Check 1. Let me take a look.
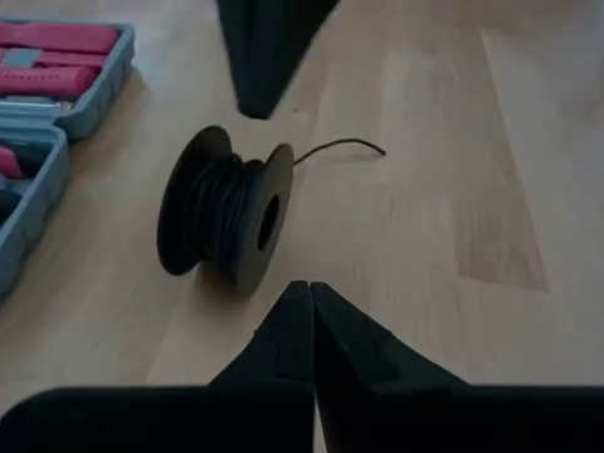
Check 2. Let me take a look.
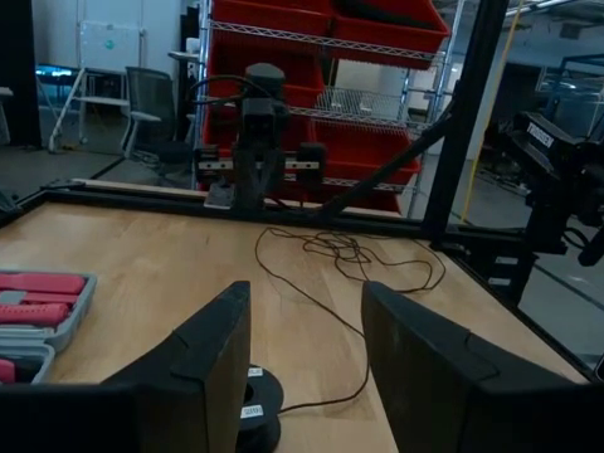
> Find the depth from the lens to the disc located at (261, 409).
About 27.8 centimeters.
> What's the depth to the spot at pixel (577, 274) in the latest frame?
About 310.4 centimeters.
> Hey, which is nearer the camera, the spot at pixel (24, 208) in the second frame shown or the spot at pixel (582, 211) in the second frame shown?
The spot at pixel (24, 208) in the second frame shown.
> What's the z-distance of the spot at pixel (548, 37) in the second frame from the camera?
About 452.6 centimeters.
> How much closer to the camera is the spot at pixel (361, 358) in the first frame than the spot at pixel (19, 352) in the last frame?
24.0 centimeters.
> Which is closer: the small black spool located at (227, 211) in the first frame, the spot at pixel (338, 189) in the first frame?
The small black spool located at (227, 211) in the first frame.
